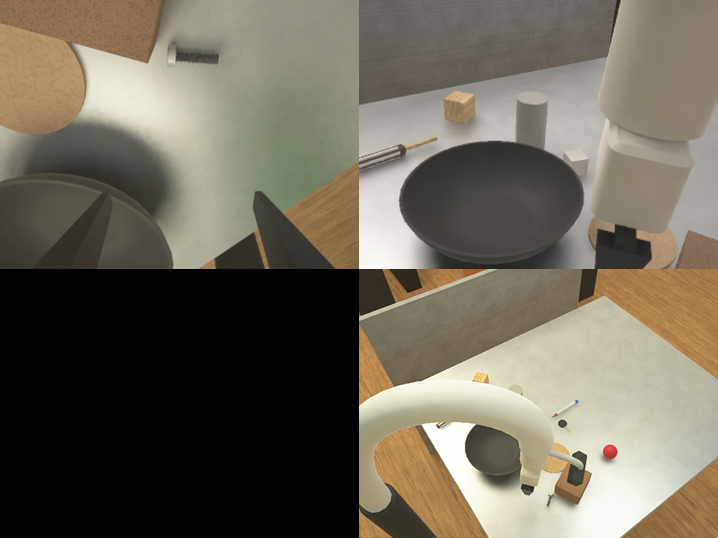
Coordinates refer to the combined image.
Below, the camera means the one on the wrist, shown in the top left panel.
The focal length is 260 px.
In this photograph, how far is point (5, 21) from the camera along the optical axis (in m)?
0.127

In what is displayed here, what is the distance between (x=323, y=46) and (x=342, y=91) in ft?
0.132

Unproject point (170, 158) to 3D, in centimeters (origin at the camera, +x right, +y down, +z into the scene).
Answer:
(-0.8, 2.1, 22.8)

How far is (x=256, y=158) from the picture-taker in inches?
8.99

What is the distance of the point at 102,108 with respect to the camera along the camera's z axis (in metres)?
0.205

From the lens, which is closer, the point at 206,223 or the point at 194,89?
the point at 194,89

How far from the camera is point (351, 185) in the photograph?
1.128m

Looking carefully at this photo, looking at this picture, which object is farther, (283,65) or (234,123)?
(234,123)

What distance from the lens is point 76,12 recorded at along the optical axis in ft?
0.411

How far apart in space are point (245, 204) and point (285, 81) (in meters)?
0.125

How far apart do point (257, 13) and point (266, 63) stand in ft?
0.111

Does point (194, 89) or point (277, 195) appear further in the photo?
point (277, 195)

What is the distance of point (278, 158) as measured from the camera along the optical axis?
22.9cm

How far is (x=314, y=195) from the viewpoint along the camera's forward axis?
115.6 cm

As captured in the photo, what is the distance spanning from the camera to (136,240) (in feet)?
0.880

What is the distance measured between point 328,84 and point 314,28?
4.4cm

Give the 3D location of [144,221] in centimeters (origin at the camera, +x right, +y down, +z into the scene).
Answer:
(-3.2, 8.0, 24.3)
